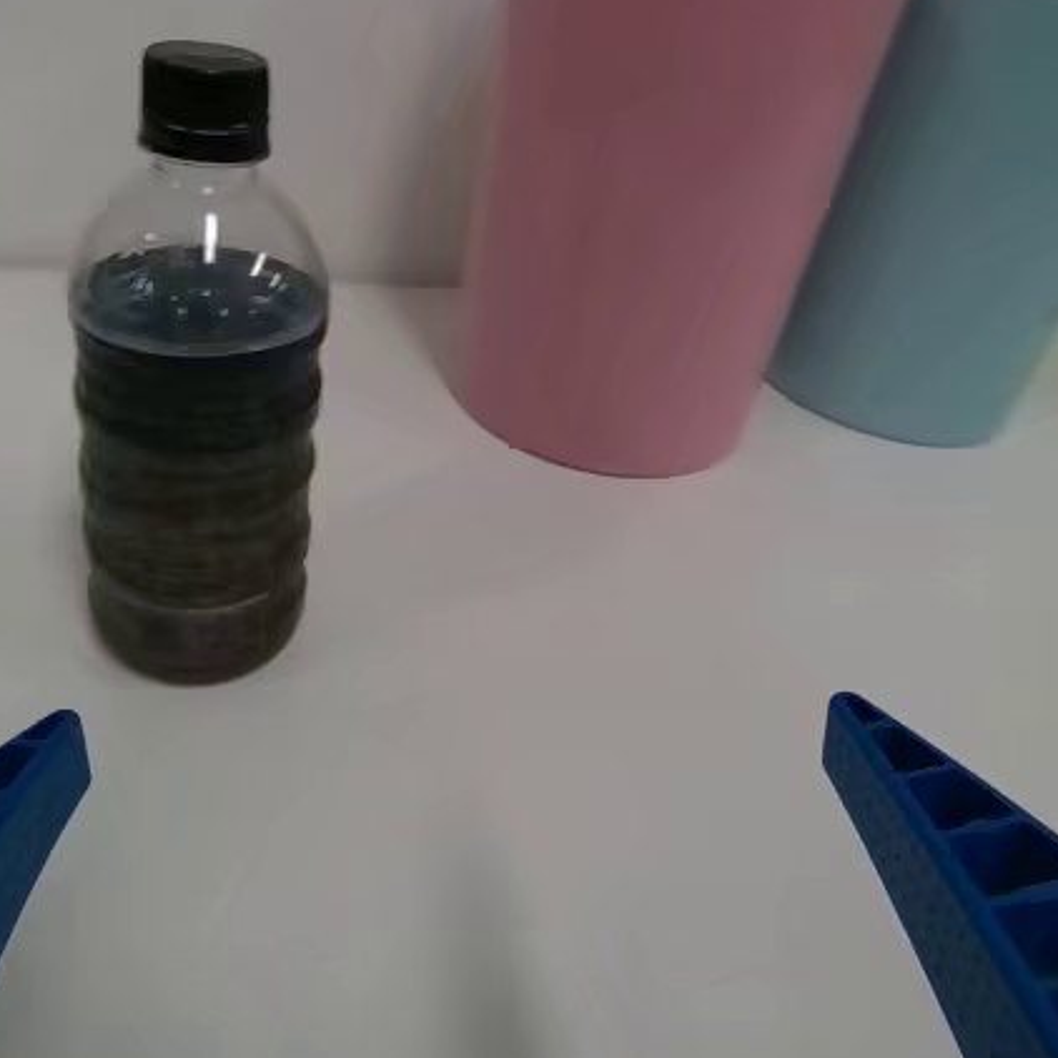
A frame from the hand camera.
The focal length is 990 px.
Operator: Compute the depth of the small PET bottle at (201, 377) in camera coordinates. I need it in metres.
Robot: 0.24 metres
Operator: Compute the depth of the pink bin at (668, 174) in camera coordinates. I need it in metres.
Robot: 0.36 metres
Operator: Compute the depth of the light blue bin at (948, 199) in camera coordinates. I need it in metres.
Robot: 0.43 metres
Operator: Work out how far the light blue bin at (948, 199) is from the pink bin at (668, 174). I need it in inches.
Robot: 6 inches
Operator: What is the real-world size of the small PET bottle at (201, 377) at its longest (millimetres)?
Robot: 181 millimetres
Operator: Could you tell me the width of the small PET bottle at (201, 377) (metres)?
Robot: 0.06 metres
